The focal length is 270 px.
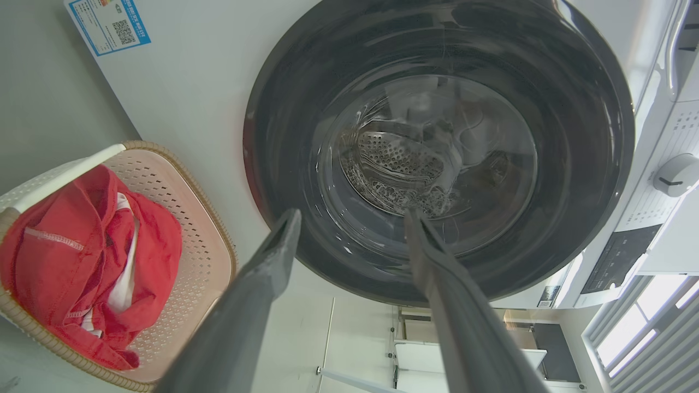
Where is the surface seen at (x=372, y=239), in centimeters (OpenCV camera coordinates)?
(4.2, 5.6, 48.0)

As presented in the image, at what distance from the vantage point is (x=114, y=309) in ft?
1.109

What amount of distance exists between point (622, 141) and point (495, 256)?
214 millimetres

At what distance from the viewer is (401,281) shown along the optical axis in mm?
481

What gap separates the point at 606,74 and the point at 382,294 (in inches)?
16.80

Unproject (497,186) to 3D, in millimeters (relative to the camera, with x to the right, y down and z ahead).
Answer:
(204, -29, 367)

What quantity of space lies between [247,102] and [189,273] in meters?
0.325

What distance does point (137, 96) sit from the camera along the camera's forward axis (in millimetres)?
391

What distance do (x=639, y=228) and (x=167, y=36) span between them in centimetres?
70.0

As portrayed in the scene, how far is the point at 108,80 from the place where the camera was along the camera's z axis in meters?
0.385

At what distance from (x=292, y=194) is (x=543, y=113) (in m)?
0.329

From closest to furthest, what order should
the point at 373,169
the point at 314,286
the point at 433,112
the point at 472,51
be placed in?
the point at 472,51, the point at 433,112, the point at 373,169, the point at 314,286

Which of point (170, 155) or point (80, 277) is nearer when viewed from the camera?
point (80, 277)

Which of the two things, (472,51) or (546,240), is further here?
(546,240)

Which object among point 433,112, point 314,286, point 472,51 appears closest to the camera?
point 472,51

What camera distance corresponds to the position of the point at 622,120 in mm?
247

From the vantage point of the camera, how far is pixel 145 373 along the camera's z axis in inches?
13.81

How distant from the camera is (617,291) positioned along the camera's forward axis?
1.434ft

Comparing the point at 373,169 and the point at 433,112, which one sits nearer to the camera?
the point at 433,112

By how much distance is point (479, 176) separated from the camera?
37.4cm

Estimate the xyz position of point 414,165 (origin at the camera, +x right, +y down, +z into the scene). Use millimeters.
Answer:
(97, -65, 402)

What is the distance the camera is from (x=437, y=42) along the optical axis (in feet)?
0.858

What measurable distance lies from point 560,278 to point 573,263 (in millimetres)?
34
